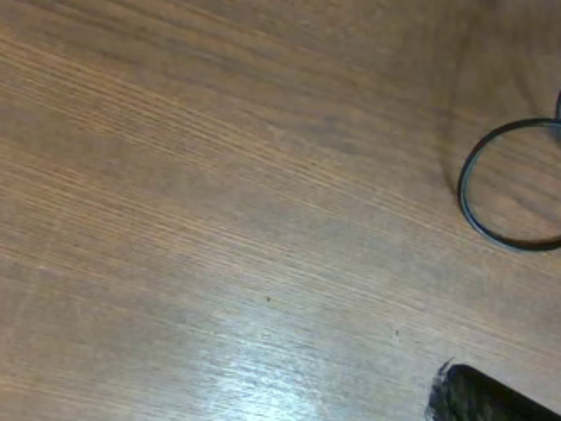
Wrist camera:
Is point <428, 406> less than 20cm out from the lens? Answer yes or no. No.
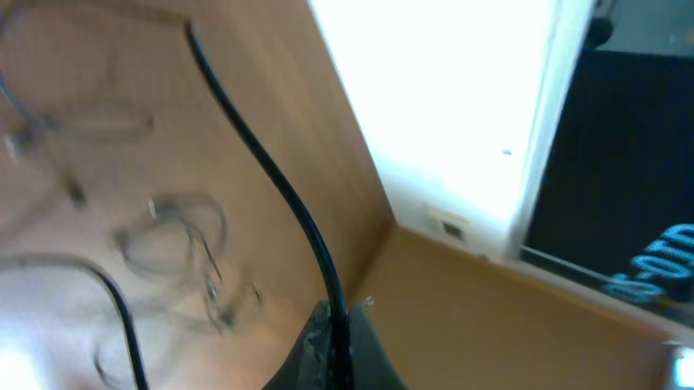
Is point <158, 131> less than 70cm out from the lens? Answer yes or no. Yes.
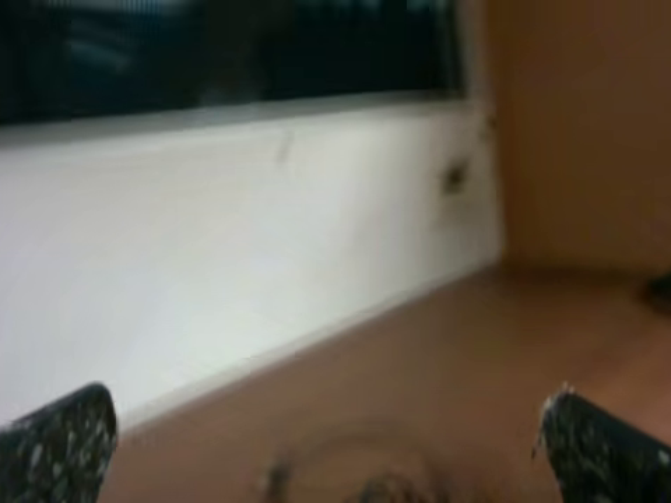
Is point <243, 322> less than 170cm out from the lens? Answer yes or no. Yes.
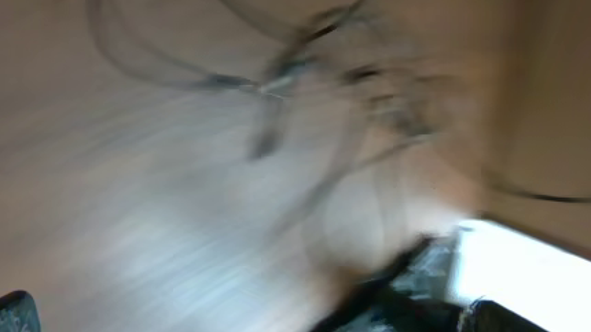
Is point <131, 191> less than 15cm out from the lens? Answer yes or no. No.
